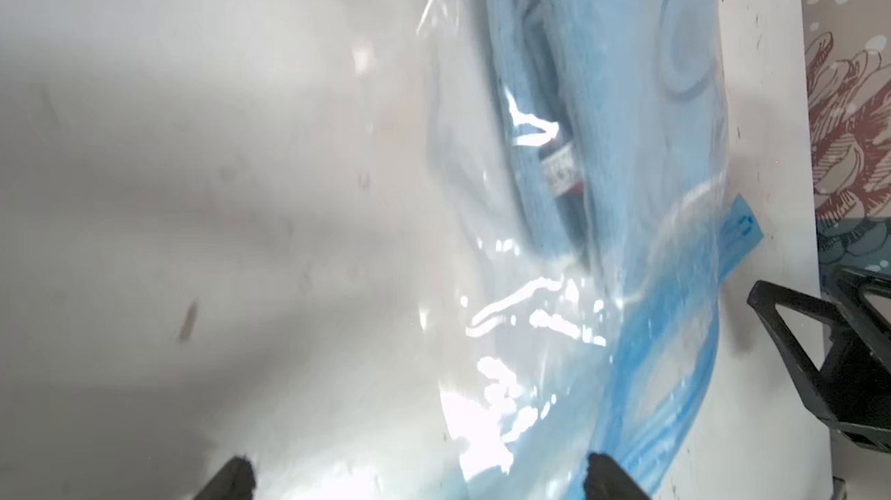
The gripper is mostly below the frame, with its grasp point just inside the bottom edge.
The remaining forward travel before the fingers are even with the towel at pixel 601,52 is 10.0cm.
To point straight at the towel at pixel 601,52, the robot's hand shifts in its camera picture up.
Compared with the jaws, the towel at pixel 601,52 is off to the right.
